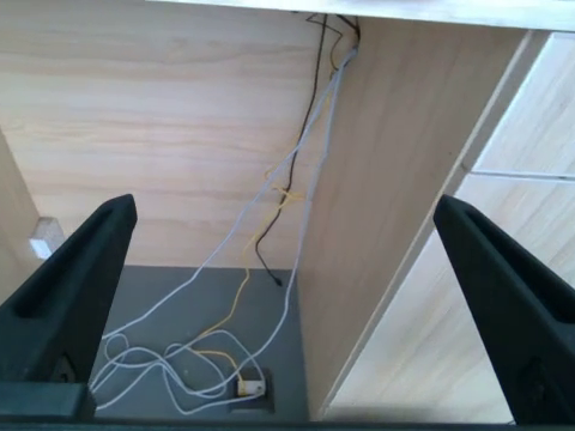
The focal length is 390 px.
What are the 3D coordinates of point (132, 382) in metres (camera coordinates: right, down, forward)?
(-0.408, 0.441, 1.026)

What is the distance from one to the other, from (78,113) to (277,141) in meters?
0.447

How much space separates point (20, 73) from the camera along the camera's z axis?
2.629 feet

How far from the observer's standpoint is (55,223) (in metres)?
1.071

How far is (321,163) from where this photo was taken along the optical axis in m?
0.999

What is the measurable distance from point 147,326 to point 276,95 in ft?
2.382

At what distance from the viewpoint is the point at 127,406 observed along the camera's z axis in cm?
98.9

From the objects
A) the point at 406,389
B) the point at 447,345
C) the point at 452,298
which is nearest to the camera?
the point at 452,298

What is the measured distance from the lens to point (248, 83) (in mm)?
854

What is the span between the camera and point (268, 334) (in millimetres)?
1153

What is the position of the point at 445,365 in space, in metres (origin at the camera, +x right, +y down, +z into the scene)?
(0.254, 0.247, 0.675)

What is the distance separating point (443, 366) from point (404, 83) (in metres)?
0.453

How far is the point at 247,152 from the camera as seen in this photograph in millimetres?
978

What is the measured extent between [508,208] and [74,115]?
2.808ft

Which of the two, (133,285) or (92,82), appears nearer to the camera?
(92,82)

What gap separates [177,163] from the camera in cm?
98.5

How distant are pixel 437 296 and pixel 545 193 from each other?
0.190 m

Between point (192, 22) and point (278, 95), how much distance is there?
22.3cm

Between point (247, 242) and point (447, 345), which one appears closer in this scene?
point (447, 345)

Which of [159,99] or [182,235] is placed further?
[182,235]

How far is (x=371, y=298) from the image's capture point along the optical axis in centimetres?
62.4

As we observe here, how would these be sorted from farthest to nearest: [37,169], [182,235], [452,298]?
[182,235] → [37,169] → [452,298]

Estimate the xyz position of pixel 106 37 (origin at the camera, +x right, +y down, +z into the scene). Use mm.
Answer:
(-350, -341, 769)
